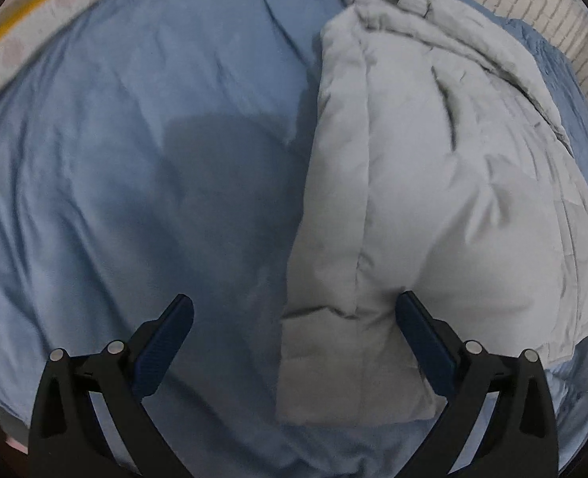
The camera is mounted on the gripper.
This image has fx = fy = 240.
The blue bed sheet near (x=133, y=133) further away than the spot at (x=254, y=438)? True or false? true
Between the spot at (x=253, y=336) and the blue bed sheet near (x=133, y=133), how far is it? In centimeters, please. approx. 18.6cm
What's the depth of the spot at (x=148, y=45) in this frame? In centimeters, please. approx. 16.4cm
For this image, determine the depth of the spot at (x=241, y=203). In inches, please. approx. 6.4in
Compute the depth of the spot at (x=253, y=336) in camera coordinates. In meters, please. approx. 0.143m
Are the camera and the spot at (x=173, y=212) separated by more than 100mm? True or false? true
